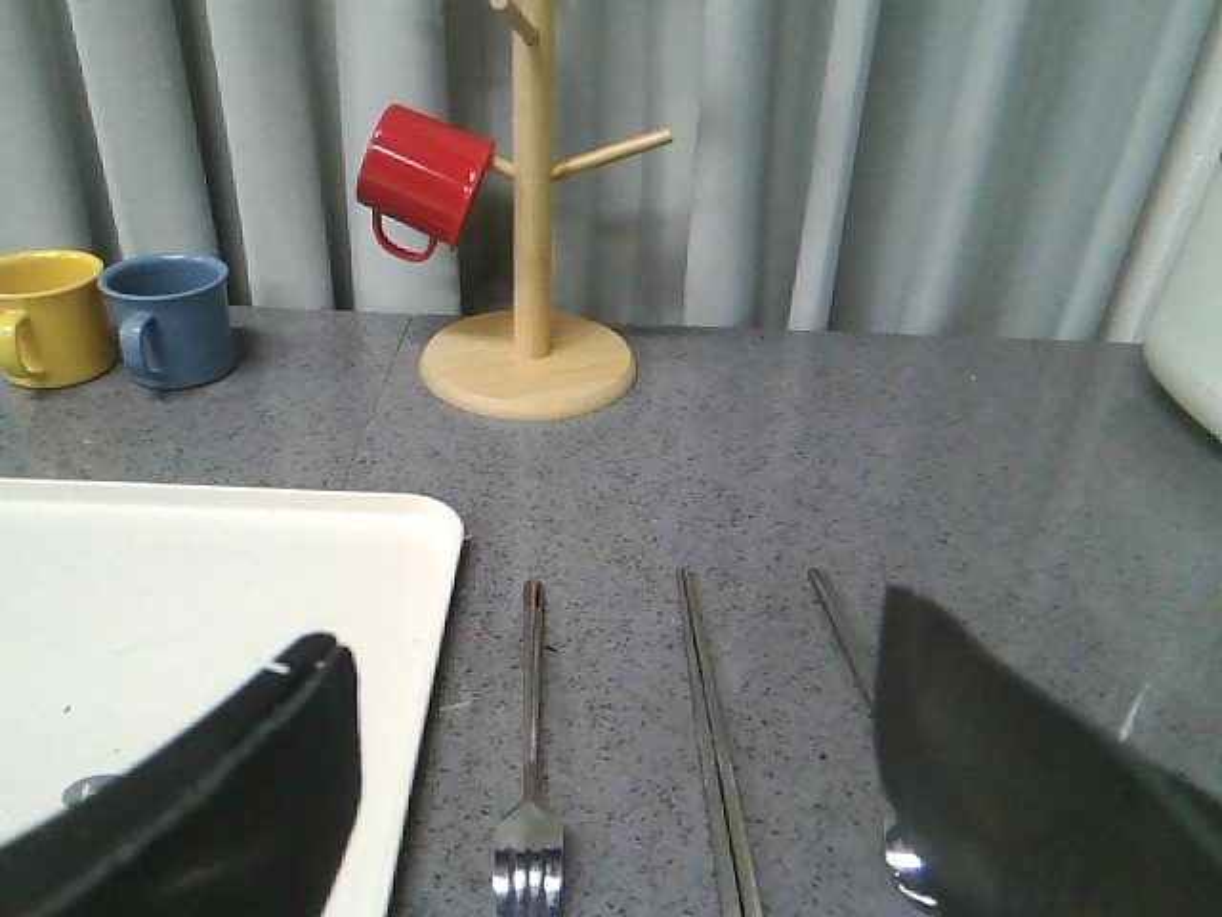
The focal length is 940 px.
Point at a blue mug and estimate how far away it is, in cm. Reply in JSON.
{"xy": [167, 300], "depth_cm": 58.2}
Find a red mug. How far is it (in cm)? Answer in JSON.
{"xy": [422, 170], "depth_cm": 57.3}
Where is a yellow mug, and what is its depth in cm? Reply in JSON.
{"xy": [58, 335], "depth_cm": 59.3}
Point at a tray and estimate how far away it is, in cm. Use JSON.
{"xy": [149, 593], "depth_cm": 44.5}
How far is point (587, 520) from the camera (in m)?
0.515
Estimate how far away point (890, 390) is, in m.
0.661
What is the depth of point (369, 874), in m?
0.331
